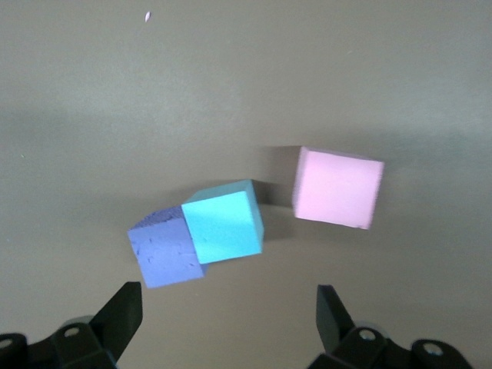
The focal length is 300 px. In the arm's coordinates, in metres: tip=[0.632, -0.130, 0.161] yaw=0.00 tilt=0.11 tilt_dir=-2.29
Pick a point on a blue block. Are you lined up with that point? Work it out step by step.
Blue block: at (161, 241)
Going straight down, the gripper lands at: (245, 237)
Offset right in the picture ≈ -0.078 m
Offset up in the picture ≈ -0.006 m
Picture right, in the arm's axes = (cos(yaw), sin(yaw)) = (cos(0.00), sin(0.00)) = (1.000, 0.000)
Picture up, in the arm's axes = (-sin(yaw), cos(yaw)) = (0.000, 1.000)
Move = offset right × picture right + offset up × picture up = -0.078 × (1.000, 0.000) + (-0.006) × (0.000, 1.000) = (-0.078, -0.006) m
New position = tip + move = (0.632, -0.130) + (-0.078, -0.006) = (0.554, -0.136) m
Length of the move = √((-0.078)² + (-0.006)²) = 0.078 m
Lined up (within 0.02 m)? 0.078 ≥ 0.02, so no
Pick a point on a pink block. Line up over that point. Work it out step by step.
Pink block: at (337, 184)
Going straight down, the gripper lands at: (245, 237)
Offset right in the picture ≈ 0.080 m
Offset up in the picture ≈ 0.047 m
Picture right, in the arm's axes = (cos(yaw), sin(yaw)) = (cos(0.00), sin(0.00)) = (1.000, 0.000)
Picture up, in the arm's axes = (-sin(yaw), cos(yaw)) = (0.000, 1.000)
Move = offset right × picture right + offset up × picture up = 0.080 × (1.000, 0.000) + 0.047 × (0.000, 1.000) = (0.080, 0.047) m
New position = tip + move = (0.632, -0.130) + (0.080, 0.047) = (0.712, -0.083) m
Length of the move = √(0.080² + 0.047²) = 0.093 m
Lined up before moving (within 0.02 m)? 0.093 ≥ 0.02, so no
